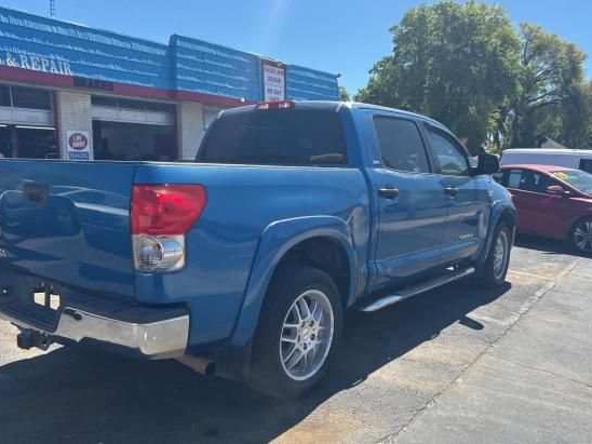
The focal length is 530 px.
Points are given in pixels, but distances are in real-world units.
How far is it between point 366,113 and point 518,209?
6.99m

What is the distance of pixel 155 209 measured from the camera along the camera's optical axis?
8.30ft

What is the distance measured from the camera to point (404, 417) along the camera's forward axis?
3.31m

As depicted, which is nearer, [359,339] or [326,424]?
[326,424]

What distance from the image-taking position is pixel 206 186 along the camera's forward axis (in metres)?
2.67

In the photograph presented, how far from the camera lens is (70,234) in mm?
2874

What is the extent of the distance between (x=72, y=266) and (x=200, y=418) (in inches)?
46.5

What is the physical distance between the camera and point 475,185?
226 inches

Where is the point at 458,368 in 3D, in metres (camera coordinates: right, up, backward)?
(1.25, -1.13, -4.09)

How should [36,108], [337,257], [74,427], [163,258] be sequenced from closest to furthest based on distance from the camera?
1. [163,258]
2. [74,427]
3. [337,257]
4. [36,108]

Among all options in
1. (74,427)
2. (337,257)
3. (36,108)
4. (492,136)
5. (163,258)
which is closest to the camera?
(163,258)

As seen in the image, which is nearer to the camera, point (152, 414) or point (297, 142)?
point (152, 414)

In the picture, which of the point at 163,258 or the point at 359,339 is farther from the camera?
the point at 359,339

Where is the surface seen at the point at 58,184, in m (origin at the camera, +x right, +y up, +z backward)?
(-1.30, 0.21, -2.92)

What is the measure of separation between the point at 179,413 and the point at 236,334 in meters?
0.77

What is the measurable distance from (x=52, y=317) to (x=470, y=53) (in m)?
30.3

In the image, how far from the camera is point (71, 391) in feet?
11.5

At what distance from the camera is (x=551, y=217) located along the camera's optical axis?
31.8 feet

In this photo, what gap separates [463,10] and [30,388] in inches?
1234

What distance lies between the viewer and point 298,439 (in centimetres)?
301

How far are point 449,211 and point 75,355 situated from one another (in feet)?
11.6

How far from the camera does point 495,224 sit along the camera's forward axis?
6.15 m

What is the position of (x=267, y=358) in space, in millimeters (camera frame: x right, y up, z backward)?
(-167, -793, -3099)
